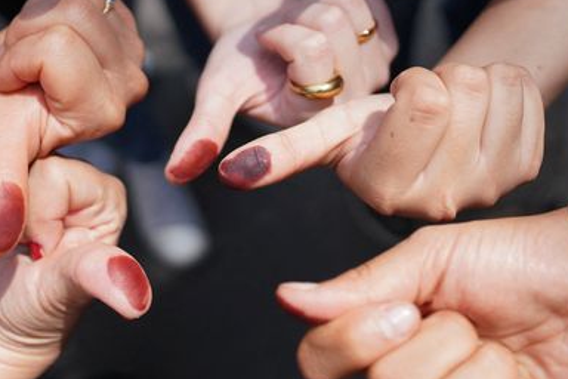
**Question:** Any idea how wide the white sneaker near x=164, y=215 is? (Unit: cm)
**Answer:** 8cm.

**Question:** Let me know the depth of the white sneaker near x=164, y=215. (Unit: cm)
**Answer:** 139cm.

